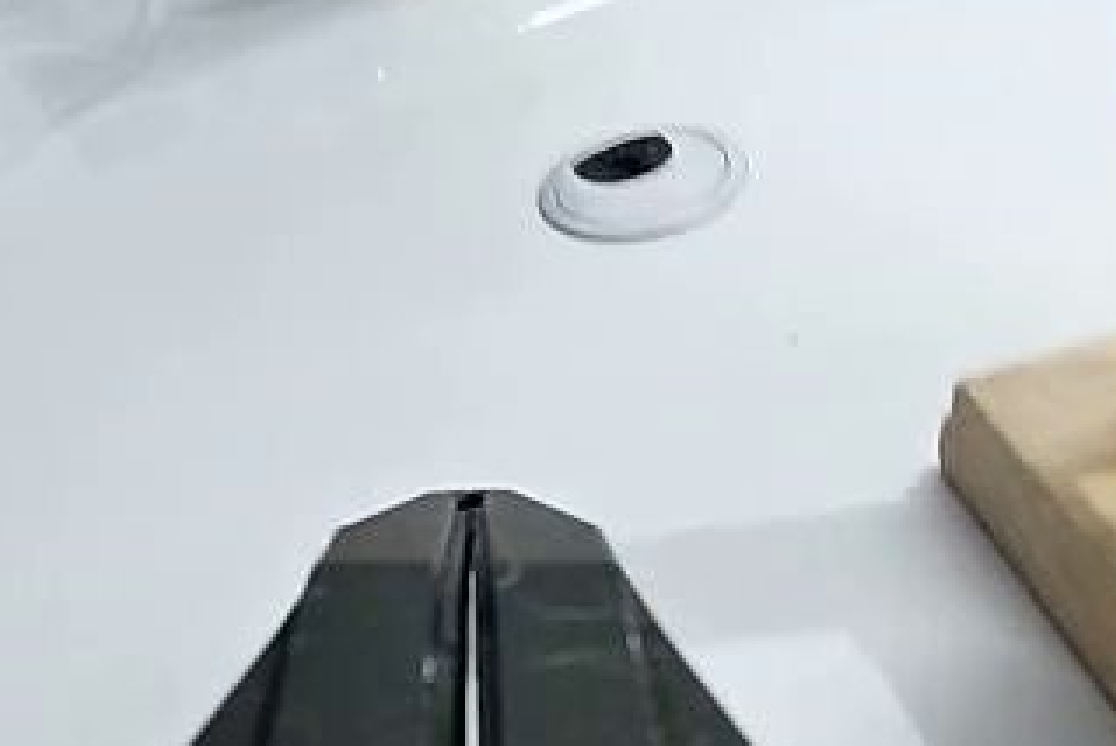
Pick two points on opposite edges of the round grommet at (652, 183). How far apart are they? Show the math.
Real size ≈ 5.5 cm
Edge pixels: (544, 183), (739, 183)
Size in pixels = 739 - 544 = 195 px
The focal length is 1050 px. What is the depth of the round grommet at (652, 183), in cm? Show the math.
Distance = focal length × real size / size in pixels = 1050 × 5.5 / 195 = 29.6 cm
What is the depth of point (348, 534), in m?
0.087
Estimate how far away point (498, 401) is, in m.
0.242
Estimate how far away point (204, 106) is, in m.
0.419
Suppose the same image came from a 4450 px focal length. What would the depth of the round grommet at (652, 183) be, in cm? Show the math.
Distance = focal length × real size / size in pixels = 4450 × 5.5 / 195 = 125.5 cm
